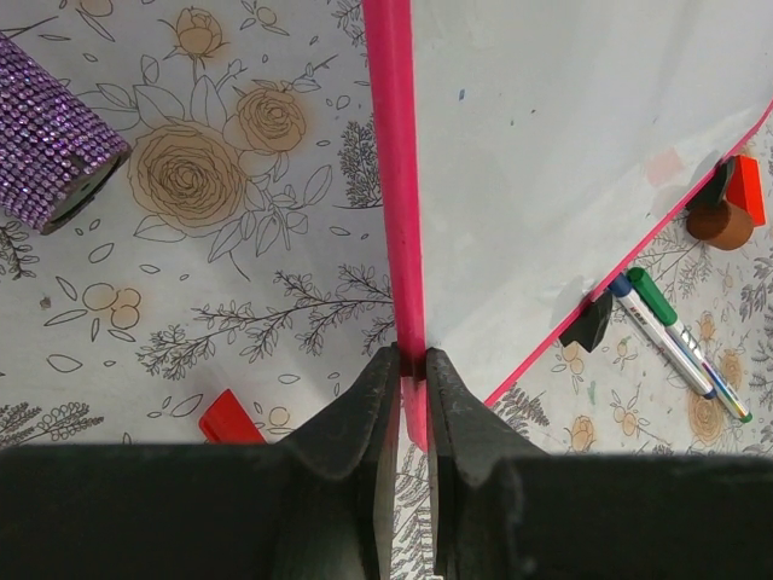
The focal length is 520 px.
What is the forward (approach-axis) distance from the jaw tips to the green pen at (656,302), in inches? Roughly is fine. Estimated 4 inches.
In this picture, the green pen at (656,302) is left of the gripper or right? right
